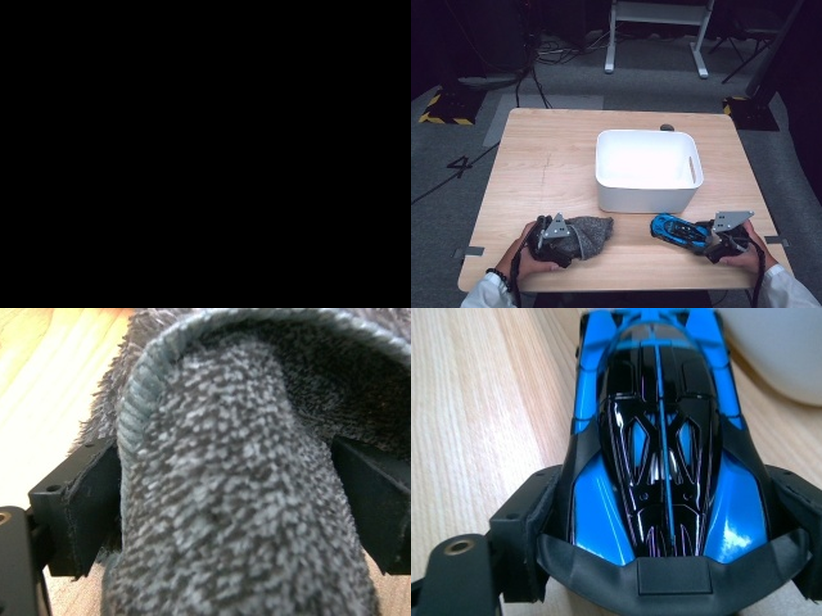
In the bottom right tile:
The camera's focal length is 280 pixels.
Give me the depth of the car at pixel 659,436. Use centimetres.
~7.5 cm
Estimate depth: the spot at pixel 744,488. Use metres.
~0.073 m
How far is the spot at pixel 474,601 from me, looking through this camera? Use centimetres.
~4.8 cm
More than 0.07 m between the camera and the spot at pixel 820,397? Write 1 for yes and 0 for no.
1
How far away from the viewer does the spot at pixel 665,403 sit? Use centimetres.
~7.9 cm
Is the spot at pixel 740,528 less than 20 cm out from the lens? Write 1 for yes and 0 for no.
1
